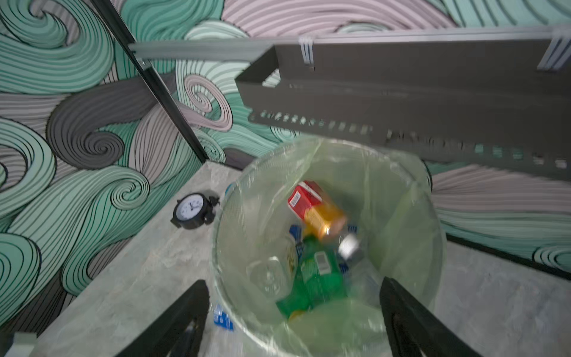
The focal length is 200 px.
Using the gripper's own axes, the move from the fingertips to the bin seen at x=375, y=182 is 0.124 metres right, 0.054 metres down and 0.196 metres forward.
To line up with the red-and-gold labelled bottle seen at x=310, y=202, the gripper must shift right.
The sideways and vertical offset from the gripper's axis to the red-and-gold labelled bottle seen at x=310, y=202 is 0.033 metres right and 0.102 metres down.
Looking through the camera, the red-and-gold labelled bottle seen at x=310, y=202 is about 0.336 metres away.
